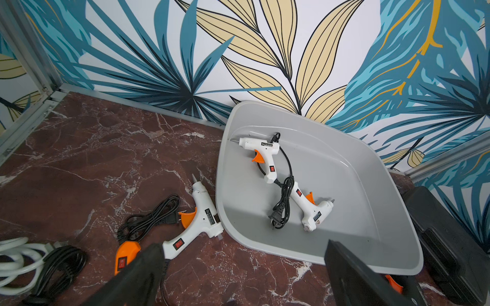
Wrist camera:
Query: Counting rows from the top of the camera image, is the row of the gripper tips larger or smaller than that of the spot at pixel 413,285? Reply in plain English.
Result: The row number is smaller for the gripper tips.
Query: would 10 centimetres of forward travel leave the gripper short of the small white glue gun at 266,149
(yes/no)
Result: Yes
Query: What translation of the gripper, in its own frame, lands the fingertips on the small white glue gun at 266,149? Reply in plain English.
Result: Move 5.5 centimetres right, 10.0 centimetres down and 32.2 centimetres forward.
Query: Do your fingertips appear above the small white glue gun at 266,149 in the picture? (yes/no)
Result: No.
